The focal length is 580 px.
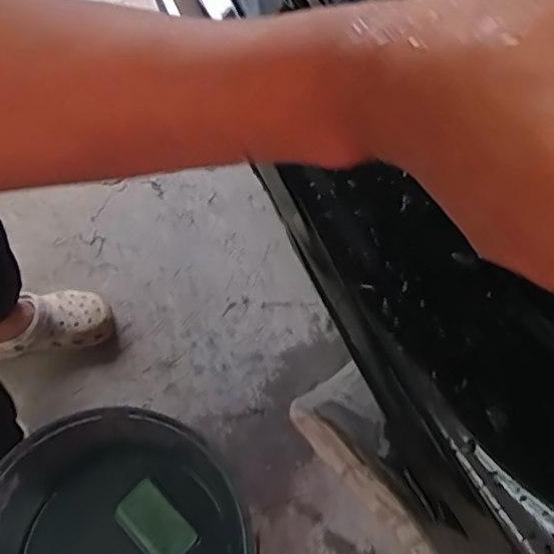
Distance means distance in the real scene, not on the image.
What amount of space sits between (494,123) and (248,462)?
34.79 inches

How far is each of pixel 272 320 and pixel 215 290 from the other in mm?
126

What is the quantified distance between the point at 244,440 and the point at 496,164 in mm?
878

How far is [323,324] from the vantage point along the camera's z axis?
3.626 ft

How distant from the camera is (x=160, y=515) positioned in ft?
2.602

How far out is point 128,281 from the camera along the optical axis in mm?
1118

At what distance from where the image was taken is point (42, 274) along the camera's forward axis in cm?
111.4

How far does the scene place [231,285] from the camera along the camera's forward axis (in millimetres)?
1133

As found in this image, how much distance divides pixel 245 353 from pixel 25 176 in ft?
2.764

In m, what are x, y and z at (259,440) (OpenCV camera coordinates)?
(-0.030, 0.273, 0.982)

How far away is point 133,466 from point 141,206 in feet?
1.848

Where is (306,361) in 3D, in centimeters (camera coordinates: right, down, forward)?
(5.4, 15.5, 107.3)

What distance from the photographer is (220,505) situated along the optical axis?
78.8cm

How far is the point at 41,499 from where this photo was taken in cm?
73.3

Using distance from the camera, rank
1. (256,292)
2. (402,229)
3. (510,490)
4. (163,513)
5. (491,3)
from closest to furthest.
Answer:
(491,3)
(510,490)
(402,229)
(163,513)
(256,292)

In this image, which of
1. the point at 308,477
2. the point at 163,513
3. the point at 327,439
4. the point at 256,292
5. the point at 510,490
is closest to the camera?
the point at 510,490

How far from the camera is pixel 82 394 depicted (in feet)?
3.358

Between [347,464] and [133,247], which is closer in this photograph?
[347,464]

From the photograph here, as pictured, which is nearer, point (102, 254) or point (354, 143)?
point (354, 143)

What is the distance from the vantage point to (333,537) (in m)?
0.928

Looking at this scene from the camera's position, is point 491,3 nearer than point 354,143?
Yes

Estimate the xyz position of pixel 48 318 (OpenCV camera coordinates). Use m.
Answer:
(-0.395, 0.072, 0.997)

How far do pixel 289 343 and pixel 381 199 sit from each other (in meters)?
0.720
